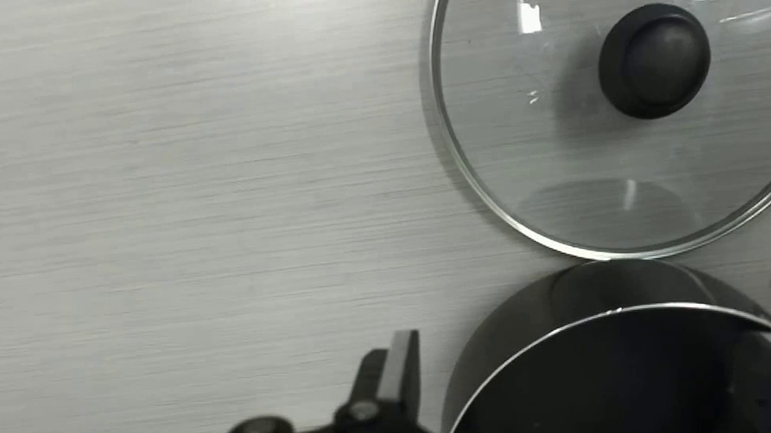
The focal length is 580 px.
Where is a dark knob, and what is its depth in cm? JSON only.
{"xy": [654, 52], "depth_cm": 29.7}
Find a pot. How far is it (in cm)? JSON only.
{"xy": [591, 391], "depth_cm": 41.7}
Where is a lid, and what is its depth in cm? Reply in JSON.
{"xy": [637, 113], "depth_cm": 32.5}
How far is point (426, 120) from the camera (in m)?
0.364
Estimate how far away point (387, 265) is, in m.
0.398
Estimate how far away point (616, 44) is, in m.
0.308
